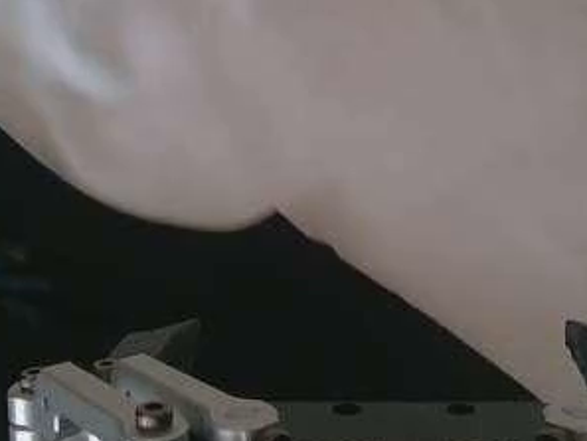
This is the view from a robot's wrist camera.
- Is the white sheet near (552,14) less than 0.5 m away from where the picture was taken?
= Yes
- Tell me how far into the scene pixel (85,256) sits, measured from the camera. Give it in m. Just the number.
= 0.297
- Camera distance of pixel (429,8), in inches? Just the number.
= 14.3
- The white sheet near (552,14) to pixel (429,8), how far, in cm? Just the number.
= 5.9
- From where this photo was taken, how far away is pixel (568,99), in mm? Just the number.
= 330
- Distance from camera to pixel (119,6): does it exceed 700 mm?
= No
